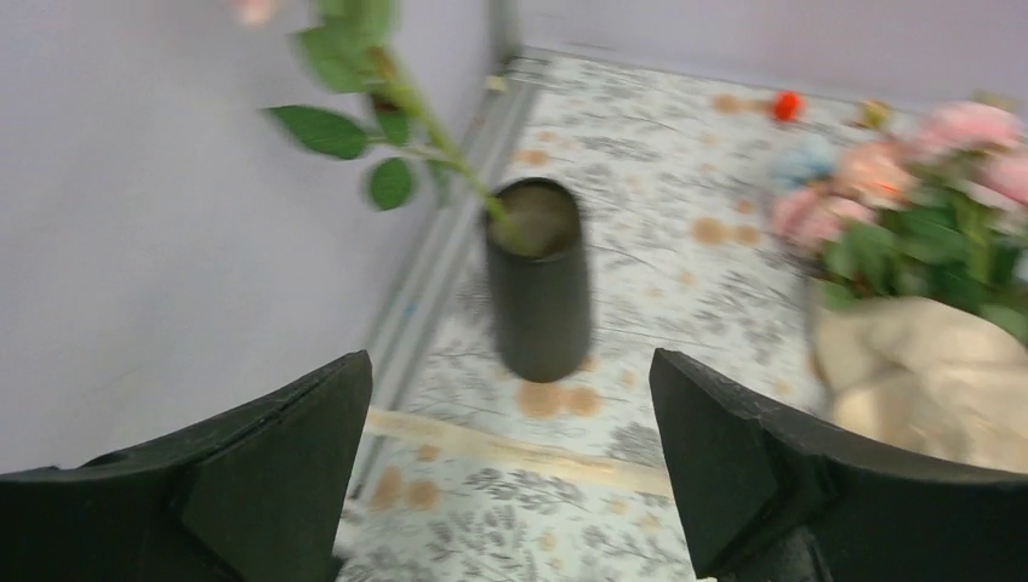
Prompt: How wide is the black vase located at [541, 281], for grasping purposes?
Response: roughly 7.2 centimeters

